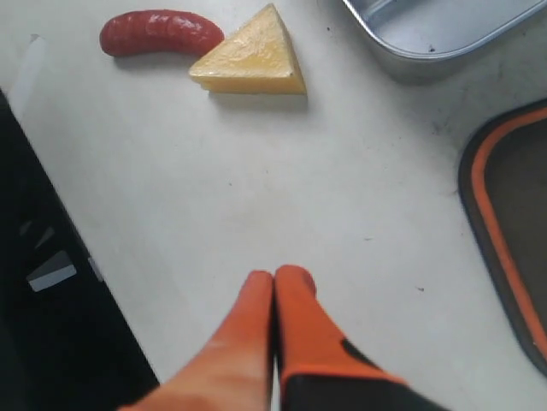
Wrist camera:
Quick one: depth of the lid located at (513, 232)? Estimated at 23.3 centimetres.
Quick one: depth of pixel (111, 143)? Estimated at 31.2 centimetres.
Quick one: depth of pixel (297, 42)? Estimated at 28.7 centimetres.
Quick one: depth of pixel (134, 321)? Estimated at 28.5 centimetres.
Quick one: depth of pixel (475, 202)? Estimated at 23.3 centimetres.
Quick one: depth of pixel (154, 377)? Estimated at 28.7 centimetres.
